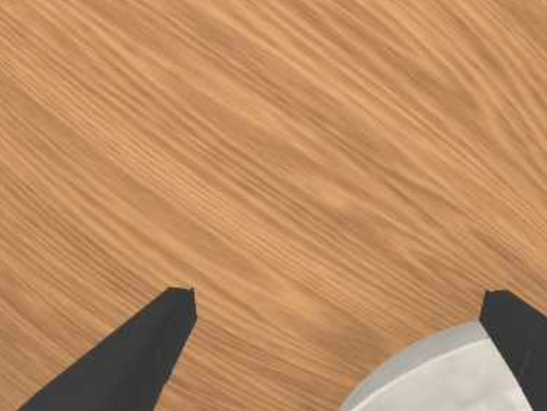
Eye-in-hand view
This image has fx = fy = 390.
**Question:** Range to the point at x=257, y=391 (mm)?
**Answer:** It's about 223 mm away.

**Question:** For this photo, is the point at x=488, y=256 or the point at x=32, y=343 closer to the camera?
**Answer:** Looks like the point at x=488, y=256.

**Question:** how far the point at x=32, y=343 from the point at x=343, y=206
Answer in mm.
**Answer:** Roughly 231 mm in a straight line.

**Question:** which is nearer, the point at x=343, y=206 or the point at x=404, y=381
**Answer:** The closer one is the point at x=343, y=206.

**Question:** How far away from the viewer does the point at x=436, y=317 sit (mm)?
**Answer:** 197 mm.

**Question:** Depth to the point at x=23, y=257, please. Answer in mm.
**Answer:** Roughly 205 mm from the viewpoint.

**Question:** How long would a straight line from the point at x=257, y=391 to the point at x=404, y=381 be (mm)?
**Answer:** Straight line: 88 mm.

